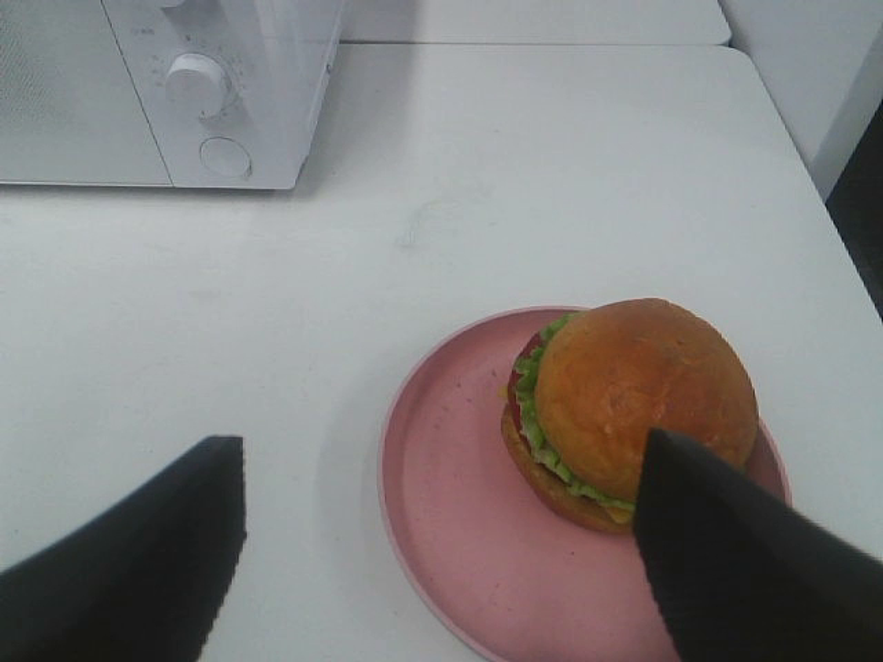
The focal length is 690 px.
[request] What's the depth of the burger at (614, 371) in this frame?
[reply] Maybe 306 mm.
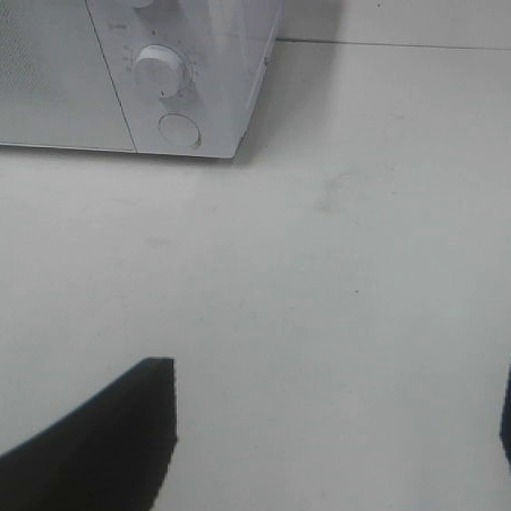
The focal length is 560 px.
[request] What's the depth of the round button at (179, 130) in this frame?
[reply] Maybe 501 mm.
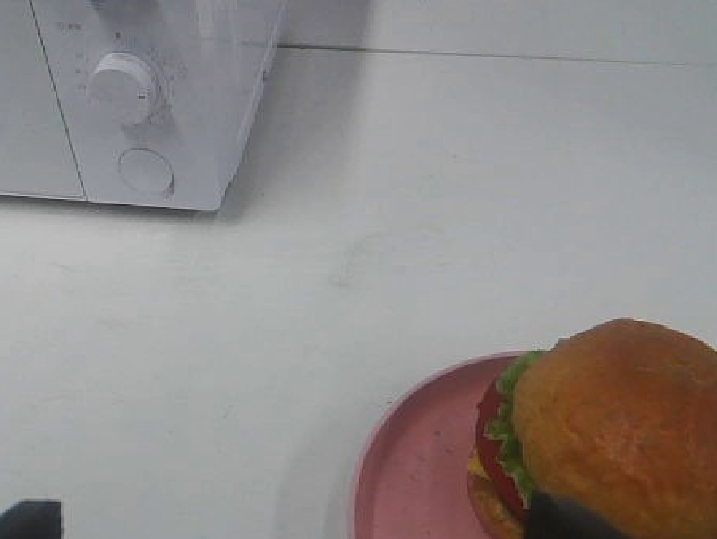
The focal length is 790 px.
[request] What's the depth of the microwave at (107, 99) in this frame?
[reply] Maybe 455 mm.
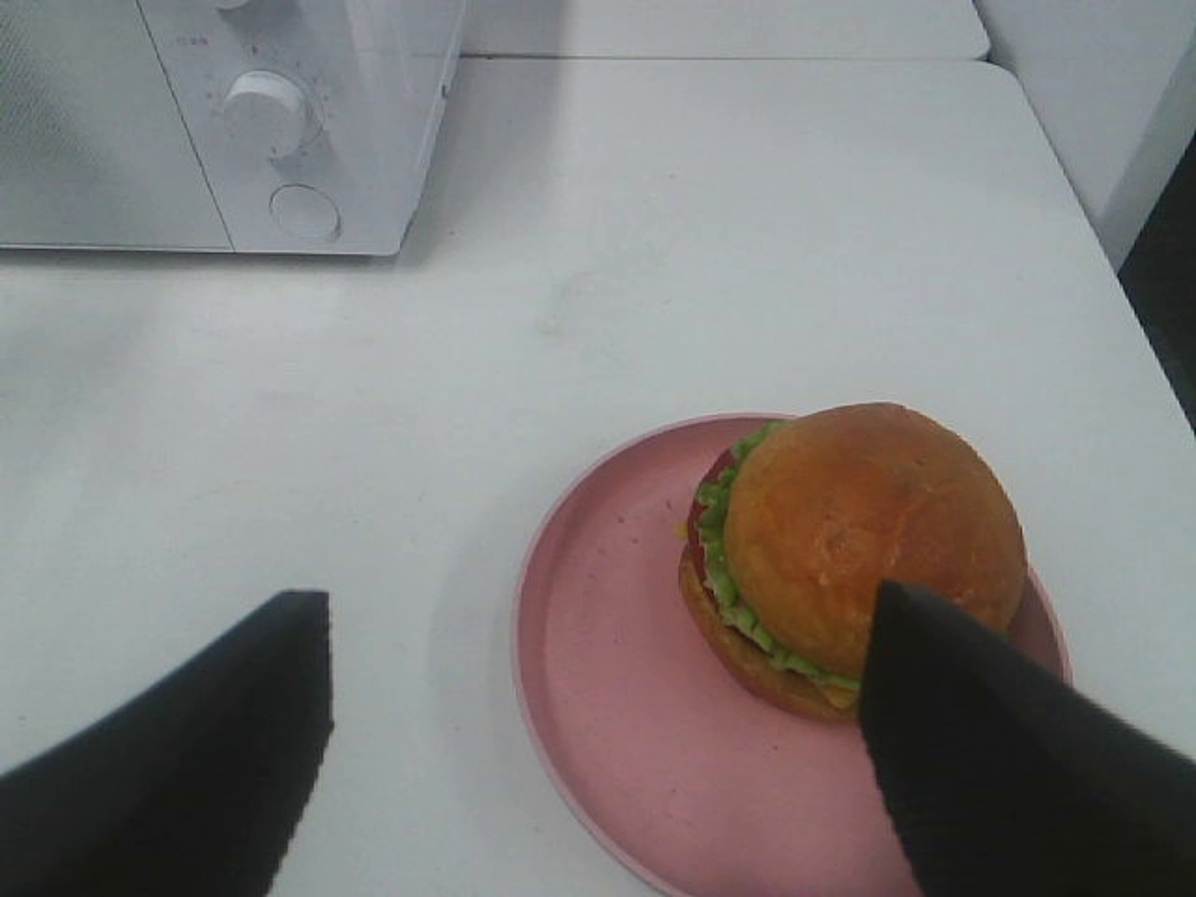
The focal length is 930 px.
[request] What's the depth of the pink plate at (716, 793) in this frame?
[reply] Maybe 345 mm.
